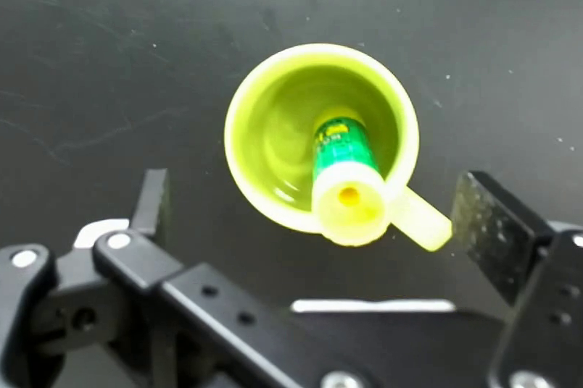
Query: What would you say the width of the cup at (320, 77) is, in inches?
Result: approx. 3.3 inches
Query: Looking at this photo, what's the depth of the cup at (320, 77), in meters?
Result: approx. 0.287 meters
